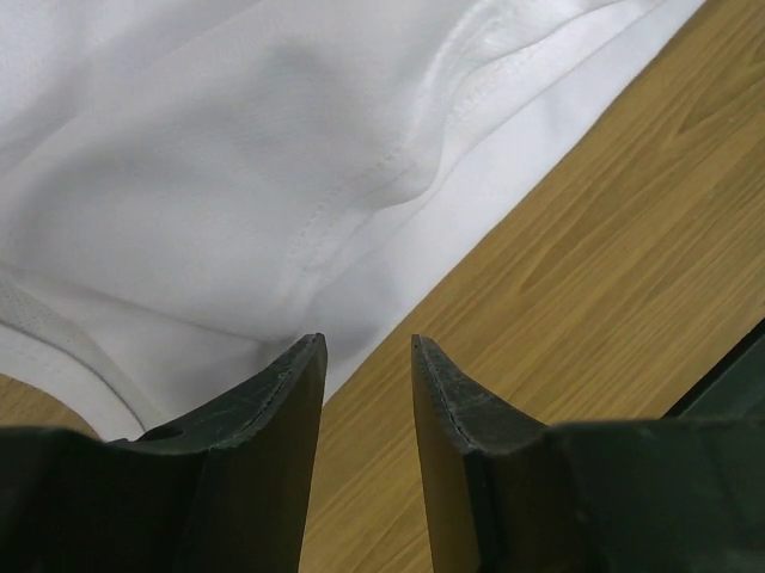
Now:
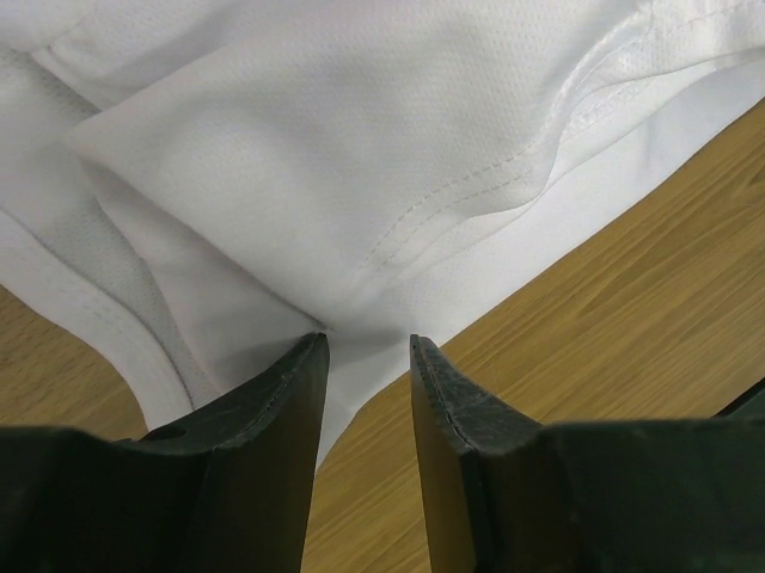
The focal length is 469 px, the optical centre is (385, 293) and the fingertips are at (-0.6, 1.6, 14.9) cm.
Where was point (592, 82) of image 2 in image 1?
[464, 66]
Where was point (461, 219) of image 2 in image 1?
[366, 215]
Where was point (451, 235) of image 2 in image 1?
[362, 232]
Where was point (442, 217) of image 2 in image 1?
[348, 217]
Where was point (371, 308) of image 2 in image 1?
[307, 313]
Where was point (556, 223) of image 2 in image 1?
[468, 204]
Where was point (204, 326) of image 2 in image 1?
[140, 361]
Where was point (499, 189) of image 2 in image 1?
[389, 185]
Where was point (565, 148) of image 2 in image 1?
[457, 131]
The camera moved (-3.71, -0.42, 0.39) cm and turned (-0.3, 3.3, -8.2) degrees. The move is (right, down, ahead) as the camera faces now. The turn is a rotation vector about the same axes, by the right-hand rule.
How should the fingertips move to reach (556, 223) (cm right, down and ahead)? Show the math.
In image 1: (468, 204)
Lens distortion: small
Corrected for the turn = (468, 204) rotated by (0.3, -3.3, 8.2) degrees = (452, 213)
Parallax in x = 452 - 556 = -104 px
Pixels from centre = 452 - 385 = 67 px
Depth = (focal length * move right - pixels from centre * move ahead) / parallax = (469 * (-3.71) - 67 * 0.39) / (-104) = (-1739.99 - 26.13) / (-104) = -1766.12 / (-104) = 17.0 cm
Right of the camera = (x - centre x) * depth / focal length = (556 - 385) * 17.0 / 469 = 6.2 cm
Down from the camera = (y - centre y) * depth / focal length = (223 - 293) * 17.0 / 469 = -2.5 cm
From the fingertips = (right, down, depth) - fingertips = (6.2, -2.5, 17.0) - (-0.6, 1.6, 14.9) = (6.8, -4.1, 2.1) cm
Between the fingers? no
